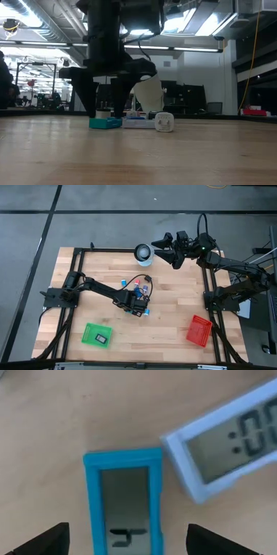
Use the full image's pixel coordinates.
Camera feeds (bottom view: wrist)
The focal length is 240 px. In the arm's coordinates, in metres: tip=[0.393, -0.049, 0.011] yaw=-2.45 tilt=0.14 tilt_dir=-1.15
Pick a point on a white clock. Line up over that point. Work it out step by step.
White clock: at (247, 435)
Where the gripper would land: (124, 525)
Error right in the image ≈ 0.056 m
Error up in the image ≈ 0.044 m
Image right, in the arm's axes = (cos(yaw), sin(yaw)) = (cos(-2.45), sin(-2.45)) = (-0.770, -0.638)
Image up, in the arm's axes = (-sin(yaw), cos(yaw)) = (0.638, -0.770)
Move = error right * image right + error up * image up = 0.056 * (-0.770, -0.638) + 0.044 * (0.638, -0.770) = (-0.015, -0.070) m
Target = tip + move = (0.393, -0.049) + (-0.015, -0.070) = (0.378, -0.119) m
Length of the move = sqrt((-0.015)^2 + (-0.070)^2) = 0.072 m
Lined up already (within 0.02 m)? 0.072 >= 0.02, so no
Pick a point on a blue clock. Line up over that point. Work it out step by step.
Blue clock: at (125, 512)
Where the gripper would land: (124, 525)
Error right in the image ≈ 0.000 m
Error up in the image ≈ 0.008 m
Image right, in the arm's axes = (cos(yaw), sin(yaw)) = (cos(-2.45), sin(-2.45)) = (-0.770, -0.638)
Image up, in the arm's axes = (-sin(yaw), cos(yaw)) = (0.638, -0.770)
Move = error right * image right + error up * image up = 0.000 * (-0.770, -0.638) + 0.008 * (0.638, -0.770) = (0.005, -0.006) m
Target = tip + move = (0.393, -0.049) + (0.005, -0.006) = (0.398, -0.055) m
Length of the move = sqrt(0.005^2 + (-0.006)^2) = 0.008 m
Lined up already (within 0.02 m)? 0.008 < 0.02, so yes
